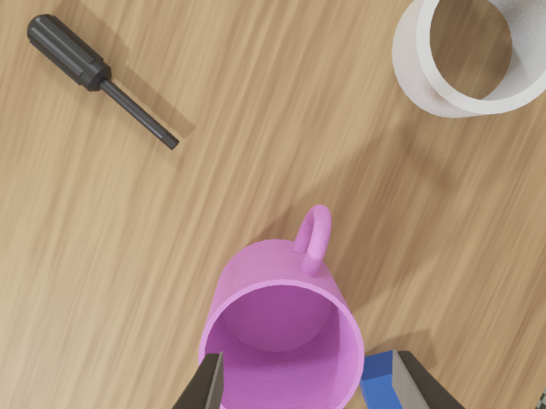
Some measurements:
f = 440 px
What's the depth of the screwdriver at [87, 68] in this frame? 28 centimetres
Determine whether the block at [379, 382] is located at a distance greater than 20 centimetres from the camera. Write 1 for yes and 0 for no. 1
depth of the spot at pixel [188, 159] 31 centimetres
